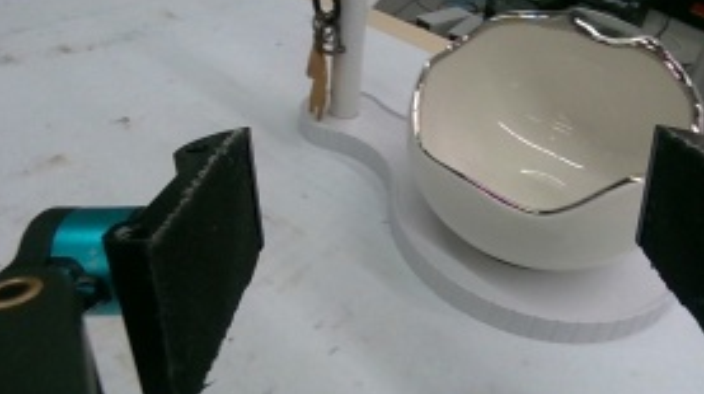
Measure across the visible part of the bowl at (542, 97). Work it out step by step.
Real span: about 12.5 cm
Opposite edges: (477, 248), (608, 18)
Span in the image = sqrt((608 - 477)^2 + (248 - 18)^2) = 265 px
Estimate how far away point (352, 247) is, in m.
0.286
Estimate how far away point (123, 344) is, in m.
0.227
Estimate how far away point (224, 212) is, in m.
0.094
